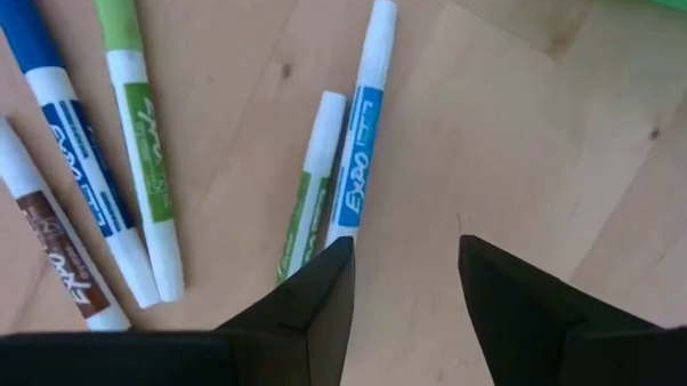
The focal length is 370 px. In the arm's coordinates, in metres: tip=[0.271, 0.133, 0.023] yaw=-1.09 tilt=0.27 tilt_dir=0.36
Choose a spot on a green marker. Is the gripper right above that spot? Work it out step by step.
Green marker: at (306, 192)
Going straight down, the gripper lands at: (395, 232)
Gap right in the image: about -0.030 m
Gap up in the image: about 0.016 m
Image right, in the arm's axes = (cos(yaw), sin(yaw)) = (cos(-1.09), sin(-1.09)) = (0.462, -0.887)
Image up, in the arm's axes = (-sin(yaw), cos(yaw)) = (0.887, 0.462)
Move = gap right * image right + gap up * image up = -0.030 * (0.462, -0.887) + 0.016 * (0.887, 0.462) = (0.000, 0.034) m
Goal = tip + move = (0.271, 0.133) + (0.000, 0.034) = (0.271, 0.167) m
Length of the move = sqrt(0.000^2 + 0.034^2) = 0.034 m
Lined up (within 0.02 m)? 0.034 >= 0.02, so no
